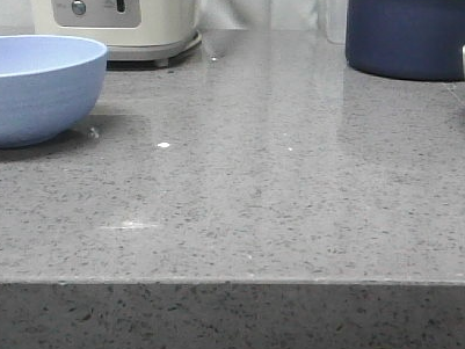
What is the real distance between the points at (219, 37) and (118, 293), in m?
0.72
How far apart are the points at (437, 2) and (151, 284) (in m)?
0.40
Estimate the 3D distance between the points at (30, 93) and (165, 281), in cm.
17.0
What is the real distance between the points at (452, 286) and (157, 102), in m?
0.43
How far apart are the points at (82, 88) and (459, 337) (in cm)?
27.3
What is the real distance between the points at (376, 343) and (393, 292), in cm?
2.8
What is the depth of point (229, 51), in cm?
89.4
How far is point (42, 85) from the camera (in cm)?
34.4
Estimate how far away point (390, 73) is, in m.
0.55
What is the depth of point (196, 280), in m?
0.24
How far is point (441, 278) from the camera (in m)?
0.24
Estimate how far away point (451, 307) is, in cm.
24.9
